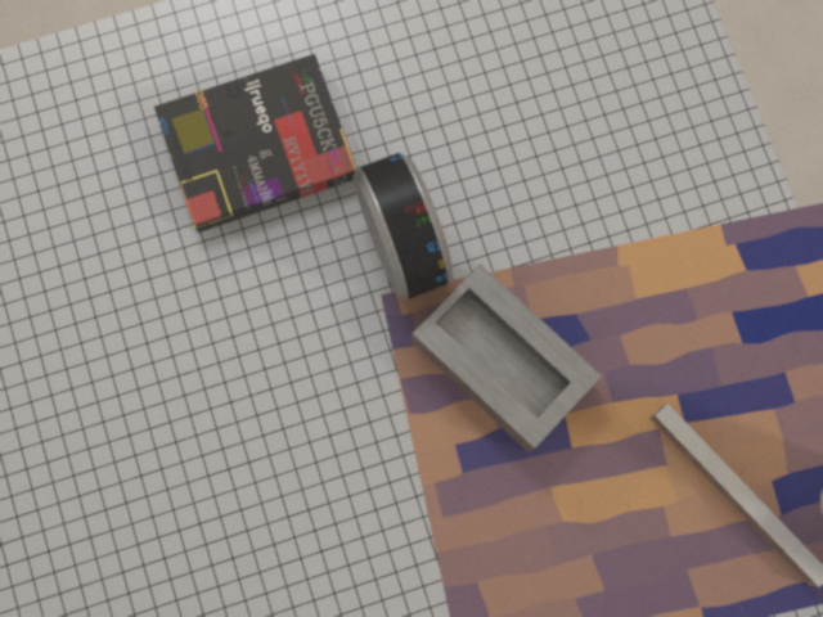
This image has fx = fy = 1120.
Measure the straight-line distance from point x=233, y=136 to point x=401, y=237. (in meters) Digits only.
0.15
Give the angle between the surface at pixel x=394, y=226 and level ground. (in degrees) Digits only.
13
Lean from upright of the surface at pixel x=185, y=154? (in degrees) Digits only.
90
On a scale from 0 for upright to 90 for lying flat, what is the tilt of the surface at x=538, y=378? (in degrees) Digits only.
90
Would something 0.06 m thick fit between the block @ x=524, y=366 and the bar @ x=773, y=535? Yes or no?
no
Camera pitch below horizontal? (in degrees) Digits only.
79
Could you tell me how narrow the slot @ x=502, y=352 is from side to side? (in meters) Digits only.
0.03
